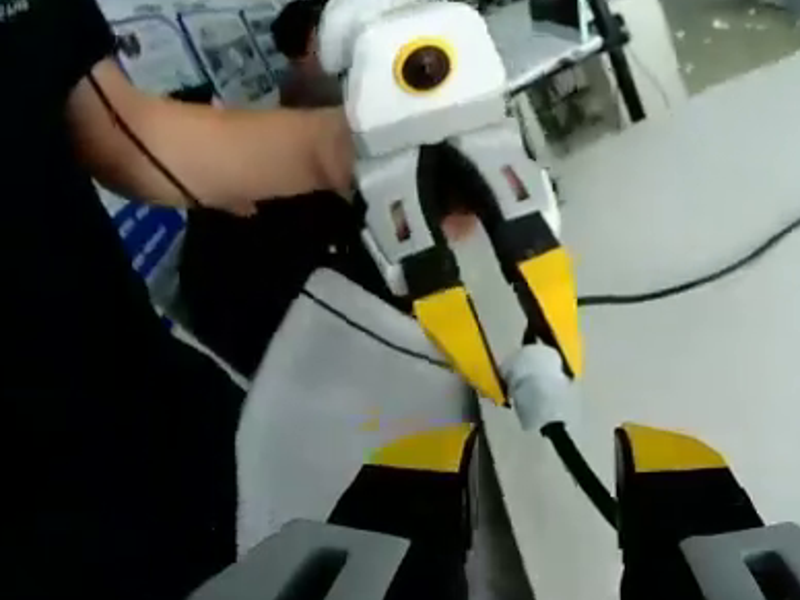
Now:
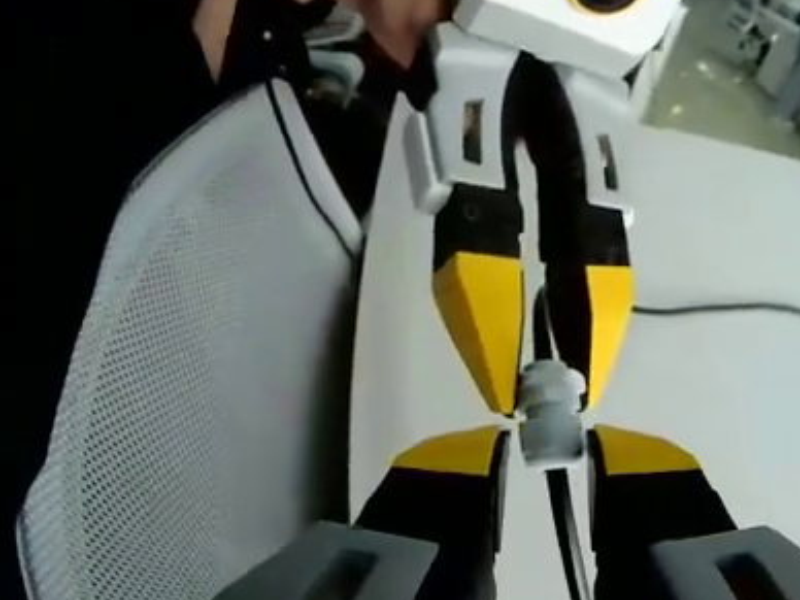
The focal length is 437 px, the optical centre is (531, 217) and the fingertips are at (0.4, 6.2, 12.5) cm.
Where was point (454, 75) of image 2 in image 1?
[376, 190]
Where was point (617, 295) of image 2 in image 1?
[553, 273]
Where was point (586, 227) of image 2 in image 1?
[508, 239]
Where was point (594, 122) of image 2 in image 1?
[493, 161]
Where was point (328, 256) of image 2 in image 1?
[440, 382]
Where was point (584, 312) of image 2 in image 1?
[533, 299]
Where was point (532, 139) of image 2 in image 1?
[463, 199]
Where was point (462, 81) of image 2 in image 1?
[384, 191]
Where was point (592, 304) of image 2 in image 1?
[533, 289]
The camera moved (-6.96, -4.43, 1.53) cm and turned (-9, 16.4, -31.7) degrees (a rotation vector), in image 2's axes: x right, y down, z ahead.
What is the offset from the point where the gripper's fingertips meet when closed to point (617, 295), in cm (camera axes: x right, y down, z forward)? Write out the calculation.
Same point in image 1: (553, 273)
Lens distortion: small
Without the rotation = (553, 273) rotated by (9, -16.4, 31.7) degrees = (417, 176)
Disparity in x = 417 - 617 = -200 px
Pixels from centre = 417 - 531 = -114 px
Depth = (focal length · move right - pixels from centre · move ahead) / disparity = (437 · (-6.96) - (-114) · 1.53) / (-200) = (-3041.52 - (-174.42)) / (-200) = -2867.1 / (-200) = 14.3 cm
Right of the camera = (x - centre x) · depth / focal length = (617 - 531) · 14.3 / 437 = 2.8 cm
Down from the camera = (y - centre y) · depth / focal length = (295 - 217) · 14.3 / 437 = 2.6 cm
From the fingertips = (right, down, depth) - fingertips = (2.8, 2.6, 14.3) - (0.4, 6.2, 12.5) = (2.4, -3.6, 1.8) cm
Would closing now pinch that exact spot? no
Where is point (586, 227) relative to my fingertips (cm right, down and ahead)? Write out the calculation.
Same point in image 1: (508, 239)
Lens distortion: small
Without the rotation = (508, 239) rotated by (9, -16.4, 31.7) degrees = (393, 120)
Disparity in x = 393 - 586 = -193 px
Pixels from centre = 393 - 531 = -138 px
Depth = (focal length · move right - pixels from centre · move ahead) / disparity = (437 · (-6.96) - (-138) · 1.53) / (-193) = (-3041.52 - (-211.14)) / (-193) = -2830.38 / (-193) = 14.7 cm
Right of the camera = (x - centre x) · depth / focal length = (586 - 531) · 14.7 / 437 = 1.9 cm
Down from the camera = (y - centre y) · depth / focal length = (227 - 217) · 14.7 / 437 = 0.3 cm
From the fingertips = (right, down, depth) - fingertips = (1.9, 0.3, 14.7) - (0.4, 6.2, 12.5) = (1.5, -5.9, 2.2) cm
Would closing now pinch that exact spot? no
